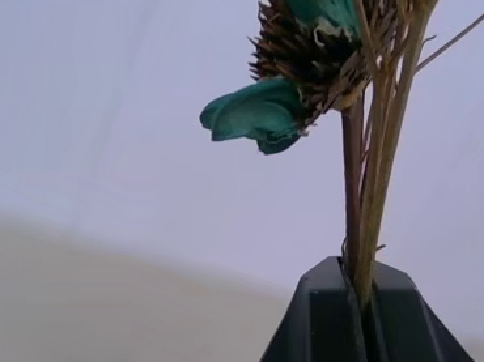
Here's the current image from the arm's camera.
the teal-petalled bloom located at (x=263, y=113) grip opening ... 2 centimetres
